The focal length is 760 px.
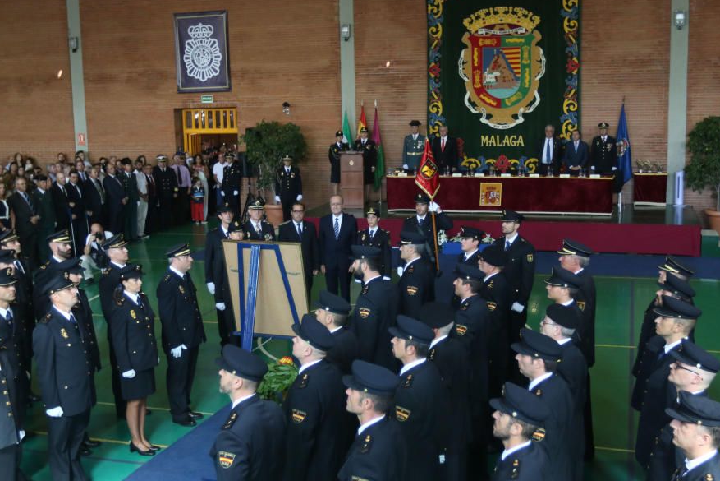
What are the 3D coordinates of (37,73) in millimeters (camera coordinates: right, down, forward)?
(-8683, -4488, 20704)

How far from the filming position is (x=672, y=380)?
436cm

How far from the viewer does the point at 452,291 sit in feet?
35.6

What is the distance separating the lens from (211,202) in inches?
803

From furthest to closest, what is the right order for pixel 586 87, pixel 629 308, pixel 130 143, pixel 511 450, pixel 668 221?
1. pixel 130 143
2. pixel 586 87
3. pixel 668 221
4. pixel 629 308
5. pixel 511 450

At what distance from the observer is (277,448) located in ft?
13.7

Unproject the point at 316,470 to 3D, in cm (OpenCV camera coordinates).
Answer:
(-26, 137, 458)

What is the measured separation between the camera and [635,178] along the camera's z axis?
55.1 feet

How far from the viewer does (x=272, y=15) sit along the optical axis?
1877 cm

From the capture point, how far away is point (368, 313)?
20.8 ft

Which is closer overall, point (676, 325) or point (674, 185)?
point (676, 325)

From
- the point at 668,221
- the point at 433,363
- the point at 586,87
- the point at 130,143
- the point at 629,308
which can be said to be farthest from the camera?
the point at 130,143

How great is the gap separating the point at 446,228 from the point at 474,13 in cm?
909

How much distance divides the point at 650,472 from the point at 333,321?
7.66ft

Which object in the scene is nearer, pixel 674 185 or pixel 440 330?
pixel 440 330

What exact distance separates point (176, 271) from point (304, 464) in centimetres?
301

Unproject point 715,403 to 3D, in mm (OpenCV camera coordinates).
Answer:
(1711, 782, 3649)

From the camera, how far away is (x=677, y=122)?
16.7 m

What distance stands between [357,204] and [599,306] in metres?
6.93

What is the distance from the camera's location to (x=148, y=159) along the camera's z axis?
66.4ft

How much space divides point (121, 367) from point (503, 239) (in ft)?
13.5

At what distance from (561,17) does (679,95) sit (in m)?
3.12
